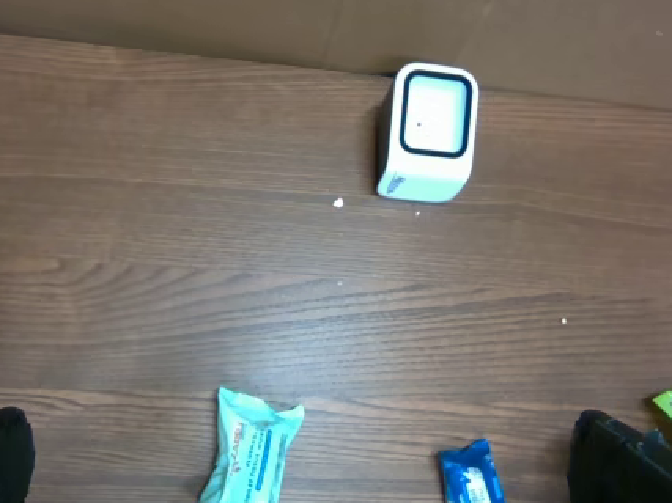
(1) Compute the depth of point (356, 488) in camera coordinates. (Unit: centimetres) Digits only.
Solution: 47.3
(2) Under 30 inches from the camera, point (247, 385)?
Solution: Yes.
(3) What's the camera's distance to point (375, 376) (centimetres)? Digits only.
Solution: 50.9
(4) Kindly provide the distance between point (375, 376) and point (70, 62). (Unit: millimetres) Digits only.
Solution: 468
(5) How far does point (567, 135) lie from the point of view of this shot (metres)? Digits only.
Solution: 0.654
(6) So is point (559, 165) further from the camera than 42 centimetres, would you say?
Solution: Yes.
